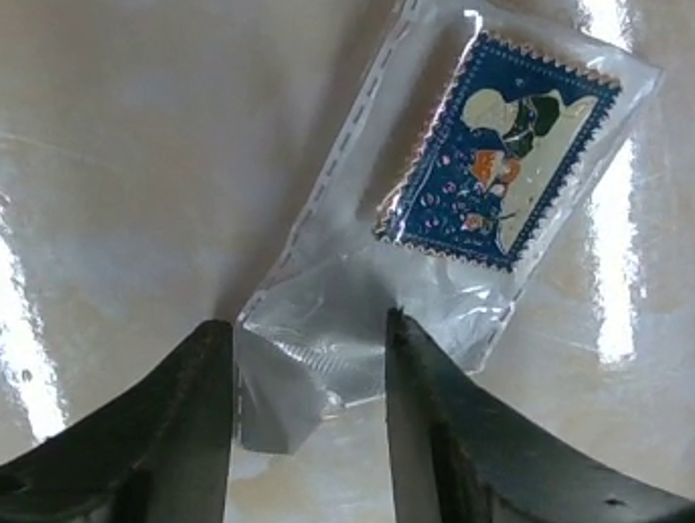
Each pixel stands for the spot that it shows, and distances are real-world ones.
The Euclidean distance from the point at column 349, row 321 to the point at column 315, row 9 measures 5.6 cm.
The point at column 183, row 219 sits 14.1 cm from the camera.
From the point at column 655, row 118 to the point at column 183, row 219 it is 8.5 cm.
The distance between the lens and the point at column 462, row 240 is 14.2 cm.
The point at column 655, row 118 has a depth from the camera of 14.0 cm.
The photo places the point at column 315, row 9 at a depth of 12.9 cm.
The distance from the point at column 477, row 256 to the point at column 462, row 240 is 0.4 cm.
